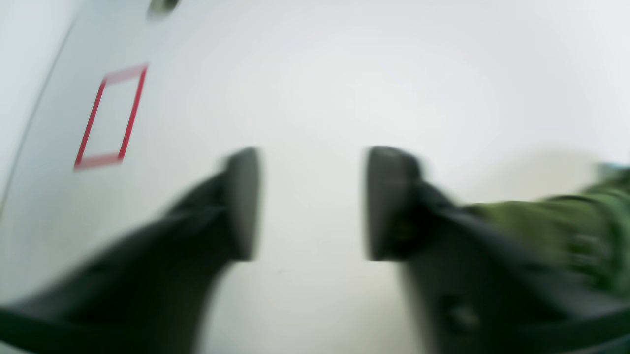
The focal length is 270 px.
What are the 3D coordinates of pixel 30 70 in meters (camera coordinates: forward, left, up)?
(0.480, 0.535, 0.202)

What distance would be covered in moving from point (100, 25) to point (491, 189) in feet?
2.400

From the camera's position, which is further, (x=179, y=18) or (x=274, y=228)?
(x=179, y=18)

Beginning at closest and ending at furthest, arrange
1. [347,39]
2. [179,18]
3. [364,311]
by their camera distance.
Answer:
1. [364,311]
2. [347,39]
3. [179,18]

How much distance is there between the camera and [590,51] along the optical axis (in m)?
0.246

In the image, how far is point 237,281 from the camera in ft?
0.836

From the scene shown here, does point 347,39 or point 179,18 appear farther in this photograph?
point 179,18

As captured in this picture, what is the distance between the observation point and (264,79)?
1.134ft

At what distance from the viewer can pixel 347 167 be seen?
0.881ft

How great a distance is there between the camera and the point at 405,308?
0.689 ft

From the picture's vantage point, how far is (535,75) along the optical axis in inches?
9.94

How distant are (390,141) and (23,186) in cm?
53.6

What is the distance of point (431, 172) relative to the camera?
0.245 meters

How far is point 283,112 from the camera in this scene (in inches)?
12.49

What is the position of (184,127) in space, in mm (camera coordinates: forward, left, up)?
(353, 180, 69)

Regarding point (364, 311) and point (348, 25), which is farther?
point (348, 25)

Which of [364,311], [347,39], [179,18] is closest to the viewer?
[364,311]

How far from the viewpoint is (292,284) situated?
9.45 inches

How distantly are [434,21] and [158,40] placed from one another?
0.435 meters

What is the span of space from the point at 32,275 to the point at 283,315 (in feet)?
1.130

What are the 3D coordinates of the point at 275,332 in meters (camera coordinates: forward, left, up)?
(0.229, 0.038, -0.131)

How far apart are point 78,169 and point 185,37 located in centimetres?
25.7

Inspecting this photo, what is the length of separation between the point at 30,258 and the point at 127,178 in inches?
6.39
